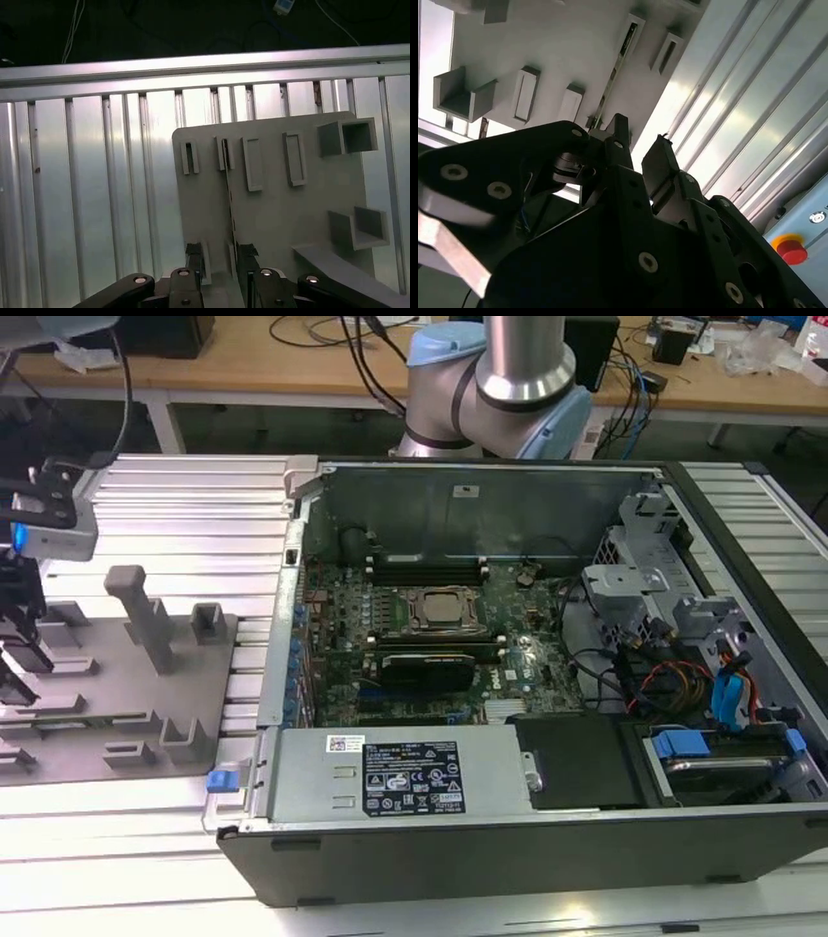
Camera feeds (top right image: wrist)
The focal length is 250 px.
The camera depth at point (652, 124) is 11.1 inches.
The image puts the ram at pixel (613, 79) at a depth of 9.9 inches.
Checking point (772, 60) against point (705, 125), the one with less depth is point (772, 60).
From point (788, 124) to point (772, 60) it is 3.0 inches.
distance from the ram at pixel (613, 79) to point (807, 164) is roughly 9.7 inches
